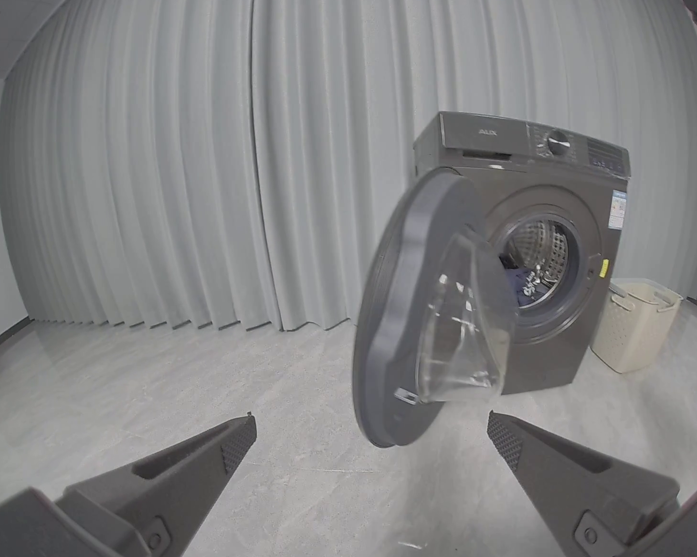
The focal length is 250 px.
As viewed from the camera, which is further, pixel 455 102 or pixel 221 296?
pixel 221 296

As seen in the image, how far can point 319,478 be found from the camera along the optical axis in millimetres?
530

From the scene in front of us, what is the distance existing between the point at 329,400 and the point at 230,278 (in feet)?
2.484

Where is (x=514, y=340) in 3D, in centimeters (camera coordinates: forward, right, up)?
(62.1, 48.9, -18.0)

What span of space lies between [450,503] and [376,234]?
100.2 cm

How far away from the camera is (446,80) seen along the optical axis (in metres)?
0.796

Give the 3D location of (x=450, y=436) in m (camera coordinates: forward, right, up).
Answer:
(0.609, 0.297, -0.466)

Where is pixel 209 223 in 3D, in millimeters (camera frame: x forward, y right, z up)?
(1112, -672, 271)

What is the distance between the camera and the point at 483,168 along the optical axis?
47.9cm

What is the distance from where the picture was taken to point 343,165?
97.1 cm

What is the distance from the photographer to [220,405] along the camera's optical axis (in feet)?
2.594

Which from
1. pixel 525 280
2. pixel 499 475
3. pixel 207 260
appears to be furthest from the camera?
pixel 207 260

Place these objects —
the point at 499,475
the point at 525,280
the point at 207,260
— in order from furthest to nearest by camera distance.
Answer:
1. the point at 207,260
2. the point at 525,280
3. the point at 499,475

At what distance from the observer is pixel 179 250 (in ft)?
3.784

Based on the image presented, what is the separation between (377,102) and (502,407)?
48.98 inches

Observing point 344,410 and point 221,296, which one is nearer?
point 344,410

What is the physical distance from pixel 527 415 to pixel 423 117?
1.179m

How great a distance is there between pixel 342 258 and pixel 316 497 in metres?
0.921

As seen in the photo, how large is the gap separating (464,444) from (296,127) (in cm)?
127.7

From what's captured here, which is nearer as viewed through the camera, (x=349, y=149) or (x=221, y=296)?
(x=349, y=149)

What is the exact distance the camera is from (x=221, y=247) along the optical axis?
3.841 feet

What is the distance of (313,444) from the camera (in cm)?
63.5

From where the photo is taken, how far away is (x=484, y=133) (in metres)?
0.450
